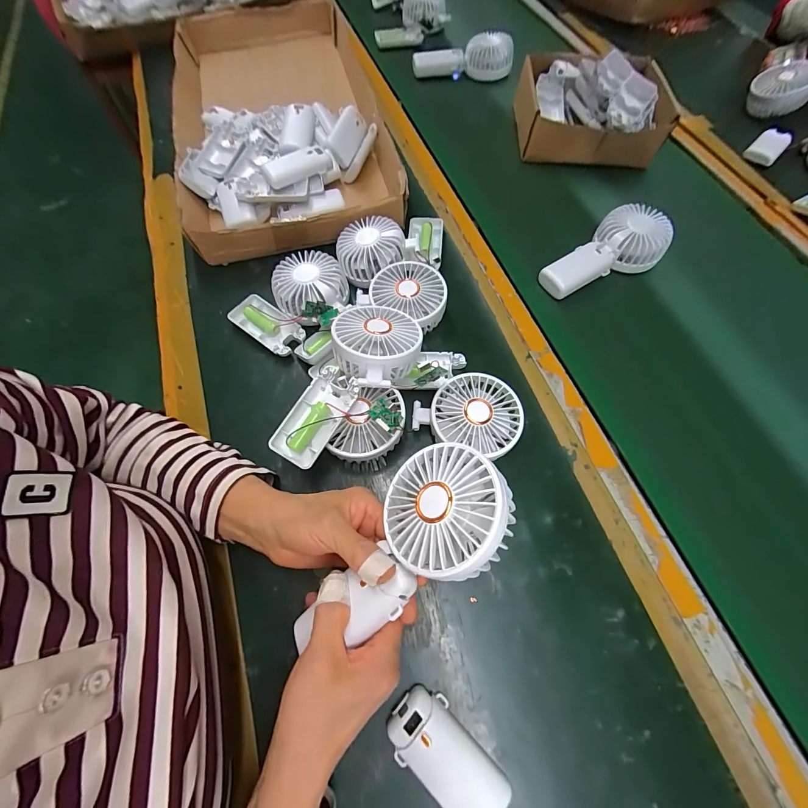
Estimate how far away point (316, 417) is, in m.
0.320
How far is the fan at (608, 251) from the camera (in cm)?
45.3
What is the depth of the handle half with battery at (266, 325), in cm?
42.6
